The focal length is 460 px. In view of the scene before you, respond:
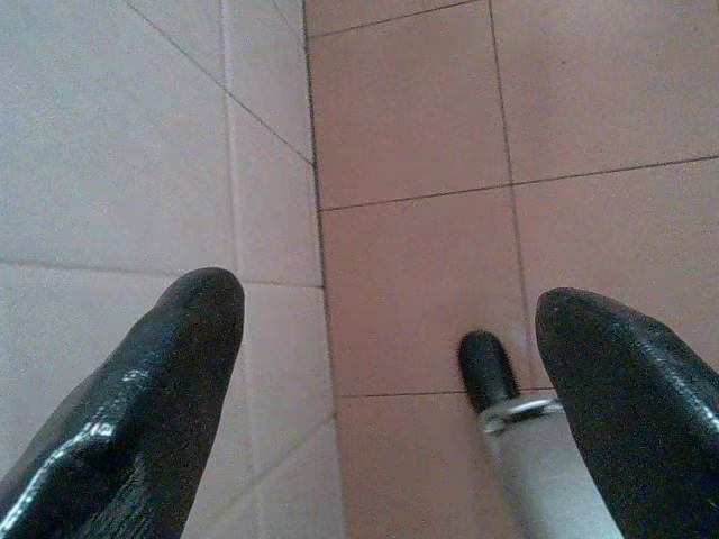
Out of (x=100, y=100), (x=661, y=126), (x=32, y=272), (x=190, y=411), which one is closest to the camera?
(x=190, y=411)

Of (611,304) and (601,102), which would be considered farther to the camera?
(601,102)

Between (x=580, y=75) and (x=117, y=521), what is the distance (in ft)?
2.456

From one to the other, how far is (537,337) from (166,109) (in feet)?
1.259

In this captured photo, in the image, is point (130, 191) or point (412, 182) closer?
point (130, 191)

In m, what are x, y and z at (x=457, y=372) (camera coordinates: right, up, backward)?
(0.140, -0.152, -0.691)

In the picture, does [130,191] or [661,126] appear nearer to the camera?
[130,191]

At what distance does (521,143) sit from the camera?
67.0 cm

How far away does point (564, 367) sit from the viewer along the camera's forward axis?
92mm

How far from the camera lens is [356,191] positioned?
0.732m

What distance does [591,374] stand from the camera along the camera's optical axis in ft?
0.268

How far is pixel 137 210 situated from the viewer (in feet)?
1.115

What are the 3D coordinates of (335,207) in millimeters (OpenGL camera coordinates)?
(-46, 101, -738)

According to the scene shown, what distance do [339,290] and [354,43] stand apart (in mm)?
406

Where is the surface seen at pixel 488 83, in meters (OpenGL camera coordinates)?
(0.189, 0.285, -0.699)

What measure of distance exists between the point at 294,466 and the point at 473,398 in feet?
0.880

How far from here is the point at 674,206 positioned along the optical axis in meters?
0.618

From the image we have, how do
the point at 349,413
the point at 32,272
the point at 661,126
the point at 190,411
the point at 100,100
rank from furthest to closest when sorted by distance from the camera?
1. the point at 349,413
2. the point at 661,126
3. the point at 100,100
4. the point at 32,272
5. the point at 190,411

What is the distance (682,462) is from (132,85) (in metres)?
0.398

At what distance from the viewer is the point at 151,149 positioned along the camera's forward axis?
0.364 m

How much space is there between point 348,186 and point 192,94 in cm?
33.5

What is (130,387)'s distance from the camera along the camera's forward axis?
61mm

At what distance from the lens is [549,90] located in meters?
0.664
